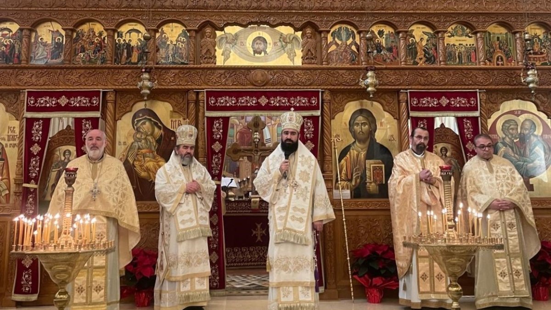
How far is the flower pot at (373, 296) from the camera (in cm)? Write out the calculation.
Endpoints: (365, 293), (383, 293)
Real span ≈ 25.9 cm
Span in the image = 383 - 365 = 18 px
Focal length ≈ 460 px
Depth = focal length × real span / span in the image = 460 × 25.9 / 18 = 661.9 cm
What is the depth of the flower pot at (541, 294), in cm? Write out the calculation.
Endpoints: (532, 289), (550, 289)
Real span ≈ 27.8 cm
Span in the image = 550 - 532 = 18 px
Depth = focal length × real span / span in the image = 460 × 27.8 / 18 = 710.4 cm
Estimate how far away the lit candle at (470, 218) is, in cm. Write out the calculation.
Endpoints: (470, 207), (471, 233)
Real span ≈ 23.9 cm
Span in the image = √((471 - 470)² + (233 - 207)²) = 26 px
Depth = focal length × real span / span in the image = 460 × 23.9 / 26 = 422.8 cm
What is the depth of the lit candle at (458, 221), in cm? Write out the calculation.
Endpoints: (458, 209), (457, 233)
Real span ≈ 22.5 cm
Span in the image = √((458 - 457)² + (233 - 209)²) = 24 px
Depth = focal length × real span / span in the image = 460 × 22.5 / 24 = 431.2 cm
